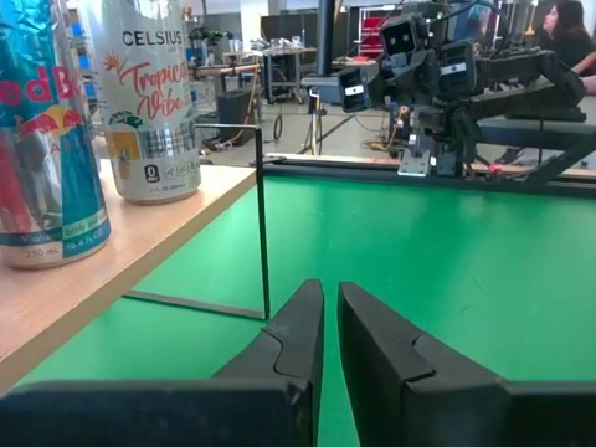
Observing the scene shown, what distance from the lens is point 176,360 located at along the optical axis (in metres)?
0.332

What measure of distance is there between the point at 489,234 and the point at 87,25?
49.2 centimetres

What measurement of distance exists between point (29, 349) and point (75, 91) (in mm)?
113

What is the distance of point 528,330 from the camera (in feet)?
1.138

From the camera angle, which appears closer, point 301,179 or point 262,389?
point 262,389

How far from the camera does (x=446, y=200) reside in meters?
0.638

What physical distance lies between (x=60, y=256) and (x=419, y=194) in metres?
0.581

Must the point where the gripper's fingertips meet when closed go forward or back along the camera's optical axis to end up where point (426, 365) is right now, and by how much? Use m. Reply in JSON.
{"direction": "back", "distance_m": 0.048}

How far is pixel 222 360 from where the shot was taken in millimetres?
329

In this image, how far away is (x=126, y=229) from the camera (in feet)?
0.742

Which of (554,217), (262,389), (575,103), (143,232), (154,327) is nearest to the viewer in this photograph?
(262,389)

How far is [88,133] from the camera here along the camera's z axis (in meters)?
0.192

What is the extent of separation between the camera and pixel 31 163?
17.1cm

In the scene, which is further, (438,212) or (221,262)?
(438,212)

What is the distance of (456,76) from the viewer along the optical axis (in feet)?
1.790

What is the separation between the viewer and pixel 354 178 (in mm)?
754

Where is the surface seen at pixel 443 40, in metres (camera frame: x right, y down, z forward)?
(0.204, -0.256, 0.564)

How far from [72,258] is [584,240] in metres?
0.557

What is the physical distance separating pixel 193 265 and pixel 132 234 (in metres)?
0.264

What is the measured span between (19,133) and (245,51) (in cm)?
511.8

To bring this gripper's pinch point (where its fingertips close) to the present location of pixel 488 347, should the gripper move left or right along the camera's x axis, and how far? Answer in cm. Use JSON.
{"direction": "right", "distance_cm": 14.8}

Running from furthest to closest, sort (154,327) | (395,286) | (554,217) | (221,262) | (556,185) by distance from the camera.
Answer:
1. (556,185)
2. (554,217)
3. (221,262)
4. (395,286)
5. (154,327)

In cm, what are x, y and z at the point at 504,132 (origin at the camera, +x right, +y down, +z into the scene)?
(45.4, -20.0, 88.4)

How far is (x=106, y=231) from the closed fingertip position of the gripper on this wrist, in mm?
149

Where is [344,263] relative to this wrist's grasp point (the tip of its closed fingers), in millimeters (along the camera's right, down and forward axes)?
(45, 27, 356)

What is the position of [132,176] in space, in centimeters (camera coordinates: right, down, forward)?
(-10.4, -2.9, 25.0)

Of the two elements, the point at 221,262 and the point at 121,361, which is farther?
the point at 221,262
